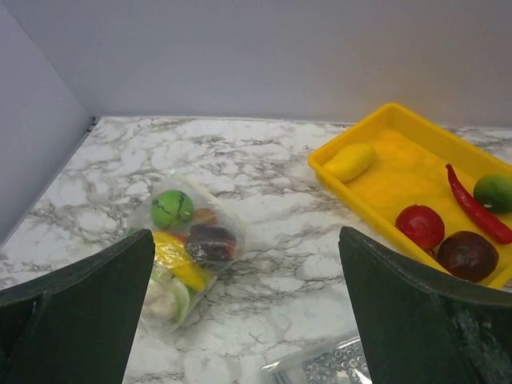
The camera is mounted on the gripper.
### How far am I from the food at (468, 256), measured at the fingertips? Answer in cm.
Looks like 44.6 centimetres.

